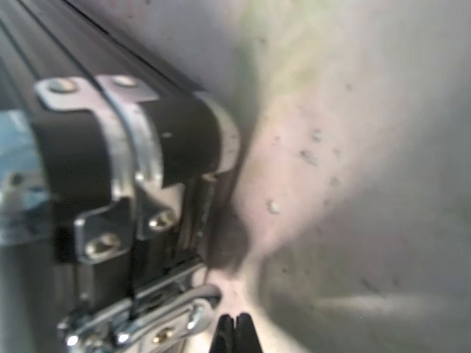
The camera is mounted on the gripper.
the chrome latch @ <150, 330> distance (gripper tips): 30mm
